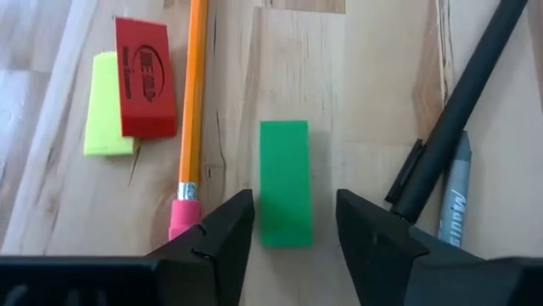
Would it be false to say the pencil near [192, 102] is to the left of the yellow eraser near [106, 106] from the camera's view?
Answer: Yes
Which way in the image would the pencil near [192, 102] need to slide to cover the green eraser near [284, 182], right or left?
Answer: Right
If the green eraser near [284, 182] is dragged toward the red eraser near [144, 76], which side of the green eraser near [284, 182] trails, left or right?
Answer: Right
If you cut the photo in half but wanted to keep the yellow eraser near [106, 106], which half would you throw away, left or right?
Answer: Right
